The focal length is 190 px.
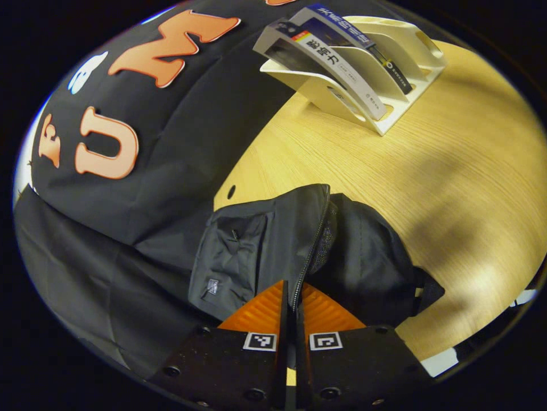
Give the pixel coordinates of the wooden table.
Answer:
(451, 189)

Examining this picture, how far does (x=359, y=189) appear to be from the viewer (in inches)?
9.31

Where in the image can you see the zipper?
(314, 245)

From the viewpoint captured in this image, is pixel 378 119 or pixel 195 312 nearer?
pixel 378 119

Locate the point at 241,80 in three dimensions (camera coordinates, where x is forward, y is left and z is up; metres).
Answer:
(0.471, 0.116, 0.474)

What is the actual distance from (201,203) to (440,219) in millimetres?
832

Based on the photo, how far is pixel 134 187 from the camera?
1.955ft

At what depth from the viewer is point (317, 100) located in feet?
0.998

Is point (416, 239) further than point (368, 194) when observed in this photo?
No

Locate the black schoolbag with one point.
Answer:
(285, 245)

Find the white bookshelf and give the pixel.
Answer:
[376, 68]

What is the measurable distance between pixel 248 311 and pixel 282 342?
0.116ft

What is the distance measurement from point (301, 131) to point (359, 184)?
25.3 cm

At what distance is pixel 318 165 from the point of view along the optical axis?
322 mm

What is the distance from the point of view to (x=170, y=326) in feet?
1.633

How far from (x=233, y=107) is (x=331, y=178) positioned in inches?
19.07

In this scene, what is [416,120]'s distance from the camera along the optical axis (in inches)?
7.16

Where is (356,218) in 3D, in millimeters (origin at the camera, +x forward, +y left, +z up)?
(188, -92, -16)

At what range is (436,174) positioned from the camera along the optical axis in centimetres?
14.9

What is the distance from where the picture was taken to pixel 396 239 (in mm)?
154

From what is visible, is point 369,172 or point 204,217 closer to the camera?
point 369,172
